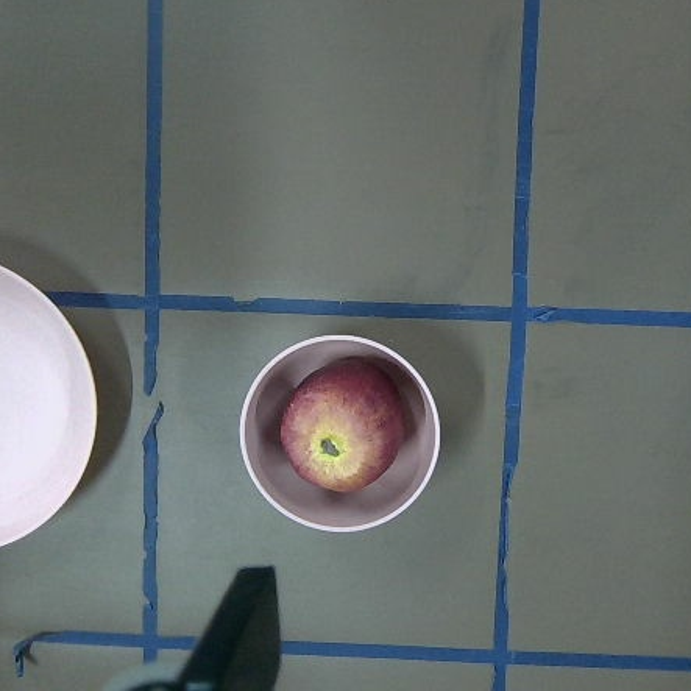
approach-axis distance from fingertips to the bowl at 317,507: 11 in
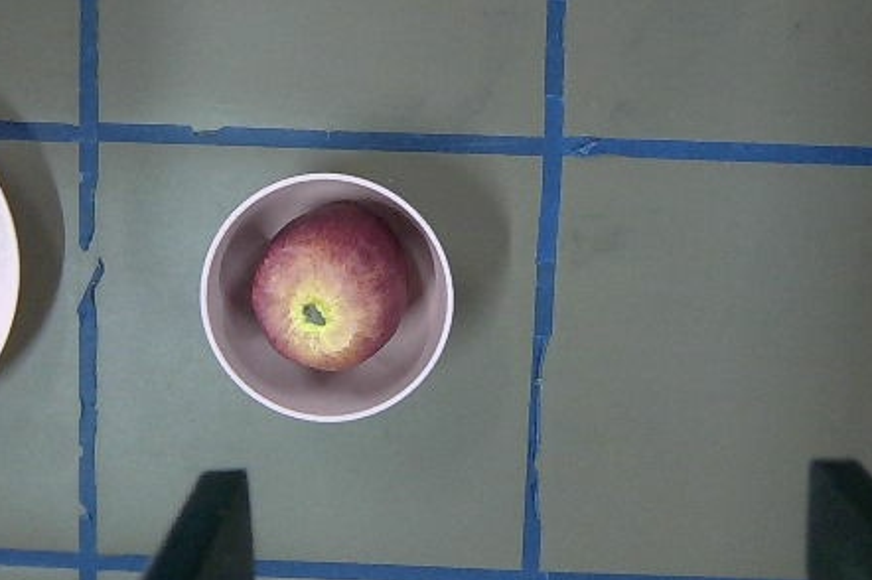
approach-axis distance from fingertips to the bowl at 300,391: 11 in
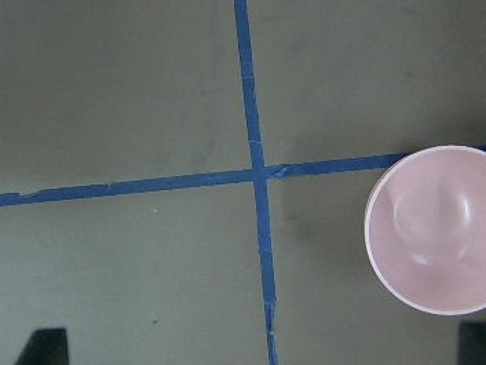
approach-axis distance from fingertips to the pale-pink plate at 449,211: 13 in
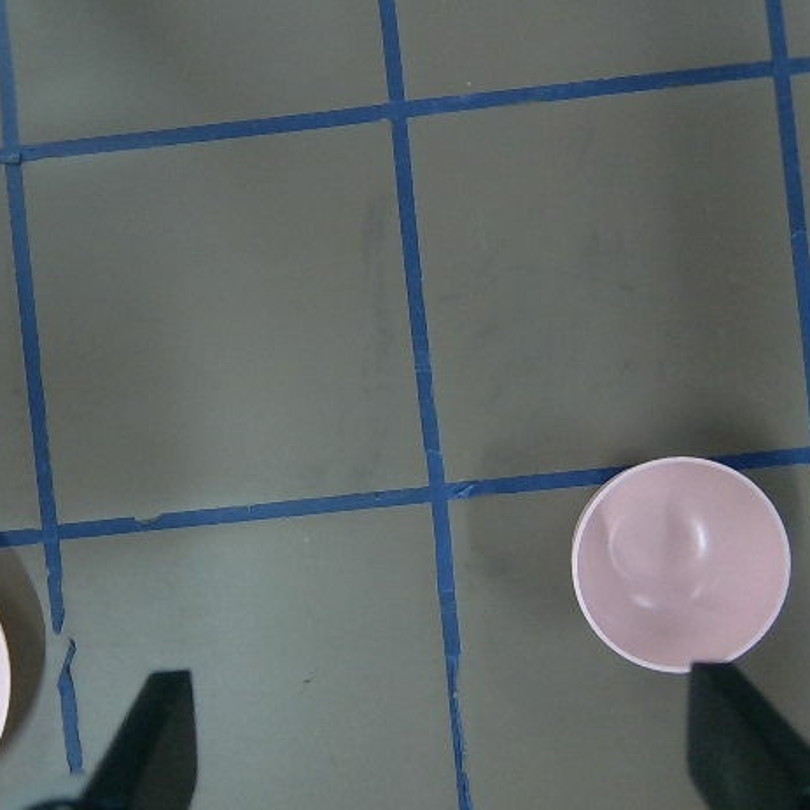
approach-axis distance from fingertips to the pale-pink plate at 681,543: 13 in
